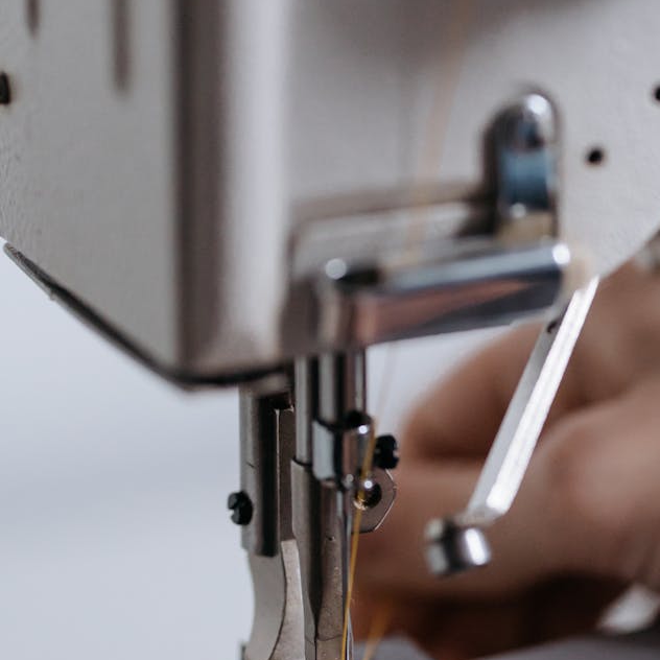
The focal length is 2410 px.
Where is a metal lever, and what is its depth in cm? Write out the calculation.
Position in the image: (510, 444)
Endpoints: (444, 575), (594, 277)
Apparent size = sqrt((594 - 444)^2 + (575 - 277)^2) = 334 px
True size: about 5.4 cm
Distance from the camera = focal length * true size / apparent size = 2410 * 5.4 / 334 = 39.0 cm
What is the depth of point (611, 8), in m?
0.370
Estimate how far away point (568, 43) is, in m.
0.369
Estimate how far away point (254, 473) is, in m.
0.423
